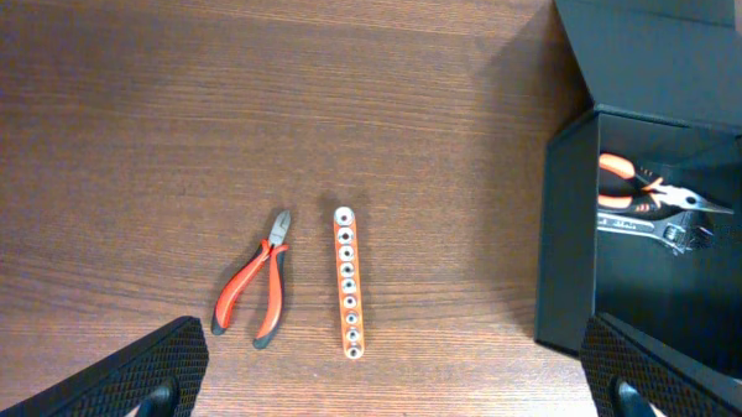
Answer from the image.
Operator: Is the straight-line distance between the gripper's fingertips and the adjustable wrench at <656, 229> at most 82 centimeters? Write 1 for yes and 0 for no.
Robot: 1
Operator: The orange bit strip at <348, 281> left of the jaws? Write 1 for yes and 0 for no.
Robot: 1
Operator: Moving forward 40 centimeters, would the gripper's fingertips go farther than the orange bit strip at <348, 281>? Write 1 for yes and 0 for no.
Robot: 1
